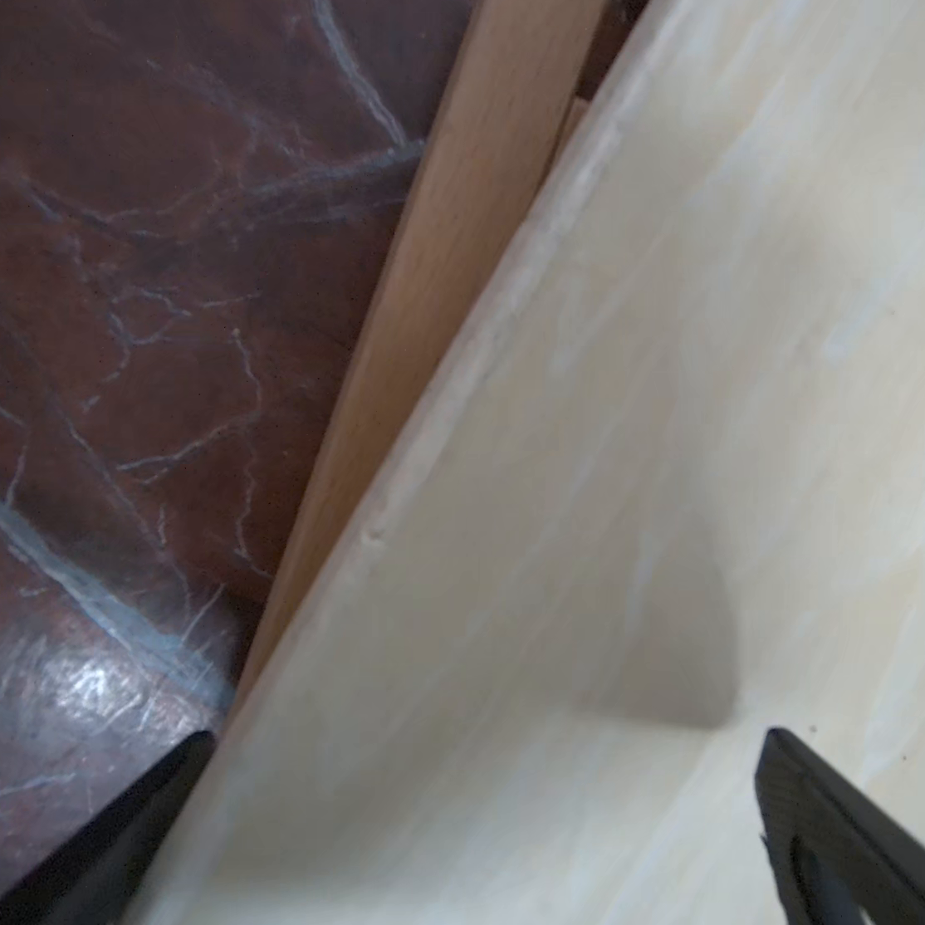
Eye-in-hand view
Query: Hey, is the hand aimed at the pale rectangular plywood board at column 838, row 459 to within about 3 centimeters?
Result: nope
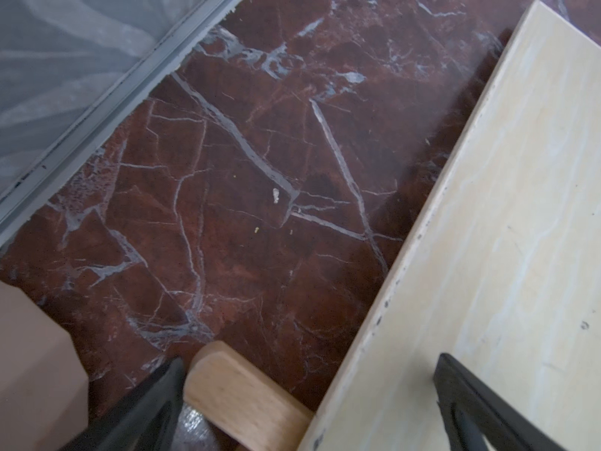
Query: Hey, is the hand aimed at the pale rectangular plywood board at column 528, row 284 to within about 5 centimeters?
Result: nope
